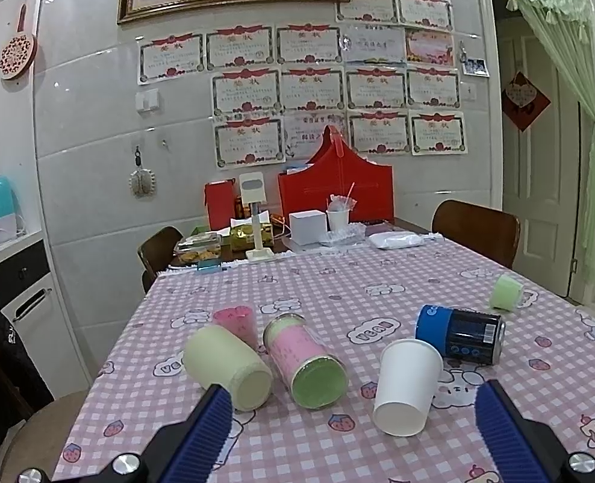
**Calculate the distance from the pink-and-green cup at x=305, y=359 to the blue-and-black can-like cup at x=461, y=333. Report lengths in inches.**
Somewhere around 7.8 inches.

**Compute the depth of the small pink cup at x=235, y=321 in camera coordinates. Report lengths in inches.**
Depth: 19.4 inches.

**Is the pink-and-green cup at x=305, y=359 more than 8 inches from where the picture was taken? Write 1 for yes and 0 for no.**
1

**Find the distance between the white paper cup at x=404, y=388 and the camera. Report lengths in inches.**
12.7 inches from the camera.

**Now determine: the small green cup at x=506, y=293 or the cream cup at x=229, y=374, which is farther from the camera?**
That's the small green cup.

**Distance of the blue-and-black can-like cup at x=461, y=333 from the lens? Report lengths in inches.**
16.4 inches, roughly.

